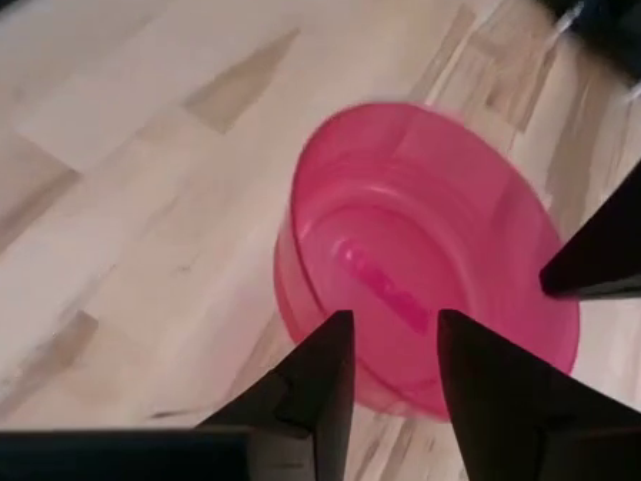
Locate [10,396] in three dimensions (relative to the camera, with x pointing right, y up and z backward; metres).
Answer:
(-0.135, -0.068, -0.212)

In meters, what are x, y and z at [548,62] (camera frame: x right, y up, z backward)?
(0.220, 0.172, -0.430)

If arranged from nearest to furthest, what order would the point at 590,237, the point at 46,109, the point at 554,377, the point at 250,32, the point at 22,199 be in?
1. the point at 554,377
2. the point at 590,237
3. the point at 22,199
4. the point at 46,109
5. the point at 250,32

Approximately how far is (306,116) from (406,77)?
98mm

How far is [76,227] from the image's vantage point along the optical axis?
0.246 meters

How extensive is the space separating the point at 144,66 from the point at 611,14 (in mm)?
440

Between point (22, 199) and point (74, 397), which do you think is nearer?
point (74, 397)

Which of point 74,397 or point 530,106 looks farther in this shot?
point 530,106

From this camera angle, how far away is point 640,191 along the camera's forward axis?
0.473ft

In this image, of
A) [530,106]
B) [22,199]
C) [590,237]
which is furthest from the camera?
[530,106]

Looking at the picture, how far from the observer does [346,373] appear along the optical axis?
8.1 cm

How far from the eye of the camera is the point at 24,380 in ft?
0.708

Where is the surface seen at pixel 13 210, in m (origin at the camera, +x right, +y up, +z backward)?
(-0.150, 0.015, -0.240)

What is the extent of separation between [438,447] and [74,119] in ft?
0.904

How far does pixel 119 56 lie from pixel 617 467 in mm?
318

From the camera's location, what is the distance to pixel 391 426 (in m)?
0.257

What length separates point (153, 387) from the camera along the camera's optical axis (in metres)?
0.230

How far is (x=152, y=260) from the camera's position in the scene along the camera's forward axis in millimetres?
252

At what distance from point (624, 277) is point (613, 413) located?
0.358 ft

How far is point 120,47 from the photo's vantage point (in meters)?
0.293

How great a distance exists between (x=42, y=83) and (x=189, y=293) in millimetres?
143

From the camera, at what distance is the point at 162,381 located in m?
0.232

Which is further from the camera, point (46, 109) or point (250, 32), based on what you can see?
point (250, 32)
